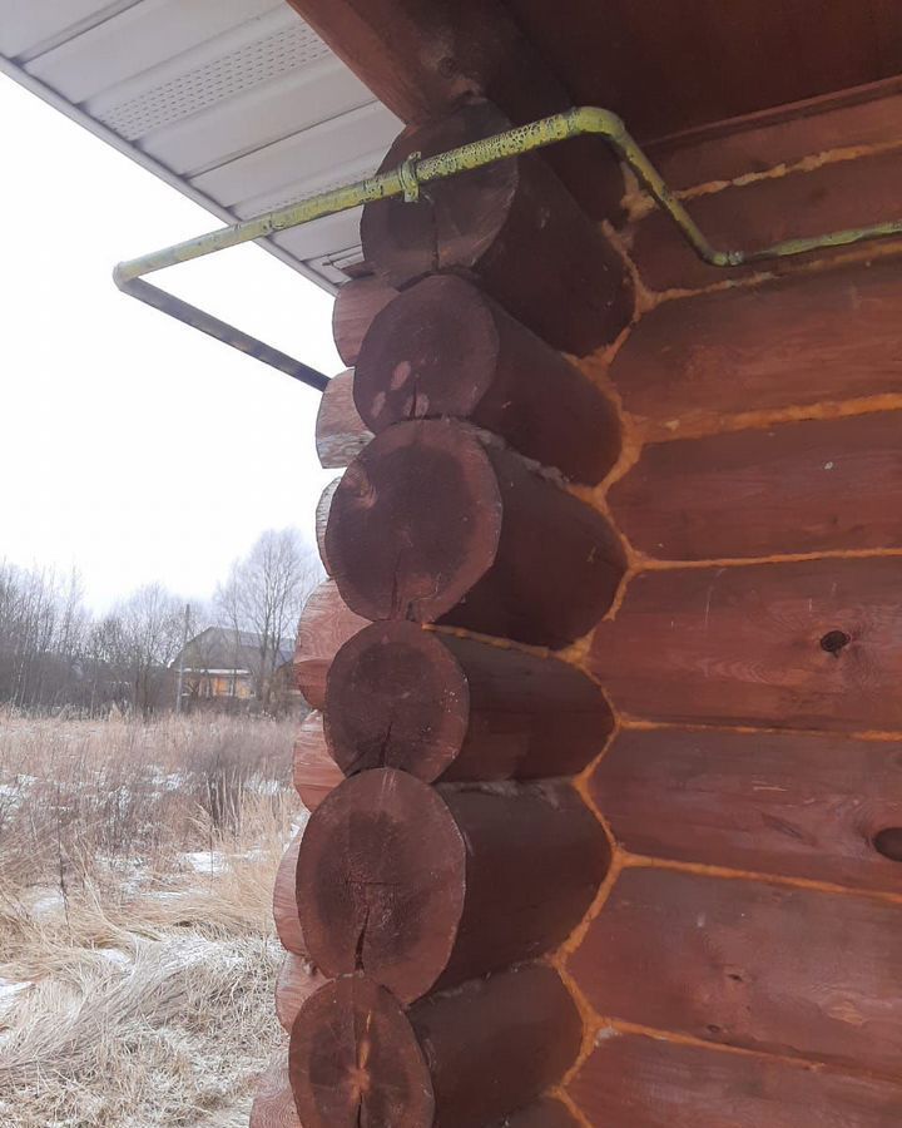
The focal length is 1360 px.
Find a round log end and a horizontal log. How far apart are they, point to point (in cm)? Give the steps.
Round log end: at (382, 881), depth ≈ 166.5 cm
Horizontal log: at (442, 879), depth ≈ 163.5 cm
Gap across the image ≈ 7.4 cm
Depth gap = 166.5 - 163.5 = 3.0 cm
Total distance = √(gap across the image² + depth gap²) = √(7.4² + 3.0²) = 8.0 cm
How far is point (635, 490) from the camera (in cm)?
204.3
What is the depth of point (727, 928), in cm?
185.1
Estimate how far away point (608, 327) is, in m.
2.07
